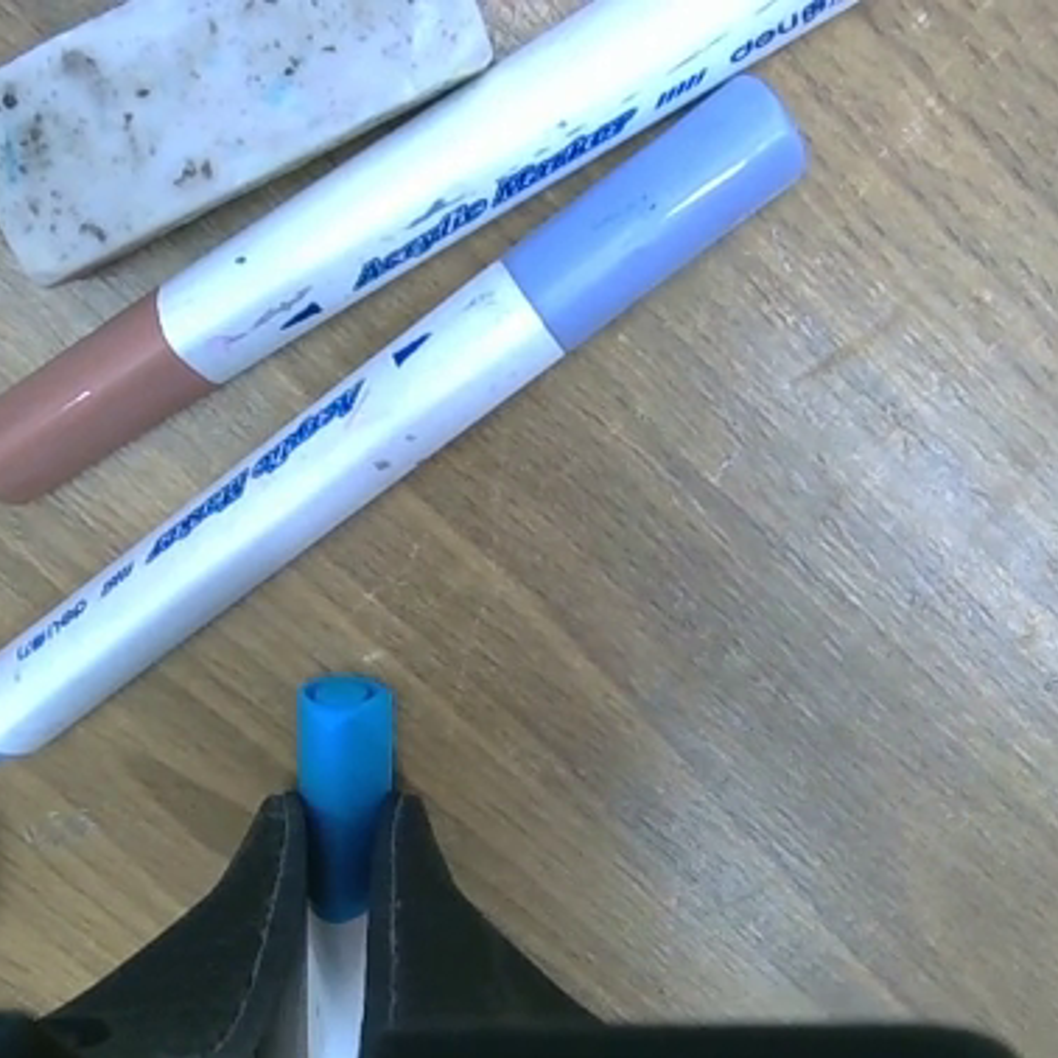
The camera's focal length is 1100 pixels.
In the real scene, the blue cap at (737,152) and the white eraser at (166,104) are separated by 5.7 cm, point to point.
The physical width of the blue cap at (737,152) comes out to 1.2 cm.
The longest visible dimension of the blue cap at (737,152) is 3.0 cm.
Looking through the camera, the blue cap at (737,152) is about 10.8 cm away.
